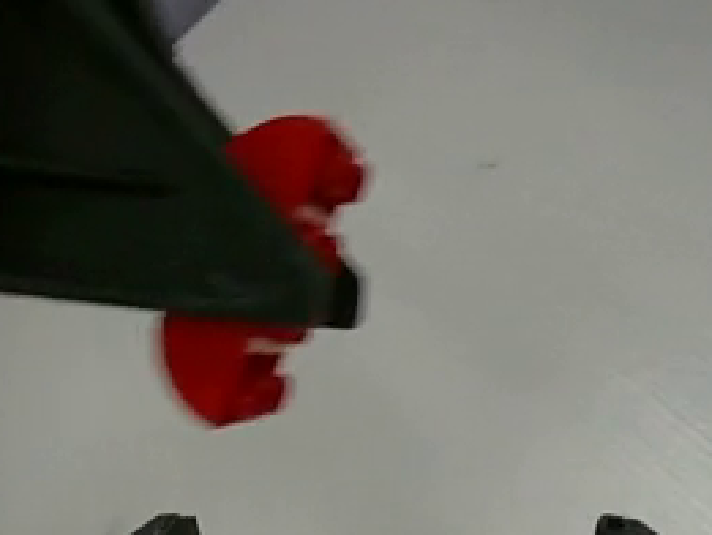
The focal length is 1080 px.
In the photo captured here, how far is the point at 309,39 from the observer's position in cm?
69.4

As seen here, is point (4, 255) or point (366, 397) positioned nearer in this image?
point (4, 255)

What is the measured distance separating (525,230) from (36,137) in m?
0.357

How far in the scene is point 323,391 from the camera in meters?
0.530

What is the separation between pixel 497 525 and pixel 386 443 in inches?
2.85

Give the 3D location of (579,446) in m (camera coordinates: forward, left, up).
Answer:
(0.451, -0.096, -0.076)

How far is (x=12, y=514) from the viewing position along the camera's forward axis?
57.7 cm

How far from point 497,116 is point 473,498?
22.0 centimetres

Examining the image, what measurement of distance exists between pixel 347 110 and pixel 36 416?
0.822ft

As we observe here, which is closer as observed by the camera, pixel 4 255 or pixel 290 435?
pixel 4 255

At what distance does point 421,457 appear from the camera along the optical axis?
482 mm

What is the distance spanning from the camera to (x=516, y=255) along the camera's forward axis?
52.4 centimetres

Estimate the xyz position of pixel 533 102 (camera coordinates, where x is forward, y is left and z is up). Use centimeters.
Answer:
(57.7, -9.4, 8.6)

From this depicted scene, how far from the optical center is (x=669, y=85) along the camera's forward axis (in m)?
0.543

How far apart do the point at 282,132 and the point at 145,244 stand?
3.3cm

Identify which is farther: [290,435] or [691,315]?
[290,435]

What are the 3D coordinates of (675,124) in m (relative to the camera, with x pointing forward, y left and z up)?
(0.527, -0.155, 0.069)

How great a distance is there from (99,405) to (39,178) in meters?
0.411

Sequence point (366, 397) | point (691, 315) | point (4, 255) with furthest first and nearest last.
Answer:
point (366, 397), point (691, 315), point (4, 255)

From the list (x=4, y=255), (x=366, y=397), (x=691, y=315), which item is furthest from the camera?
(x=366, y=397)

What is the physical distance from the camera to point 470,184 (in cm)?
56.5

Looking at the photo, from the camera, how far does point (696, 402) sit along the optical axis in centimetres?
43.9

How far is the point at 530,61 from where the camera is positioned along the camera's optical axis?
595 mm
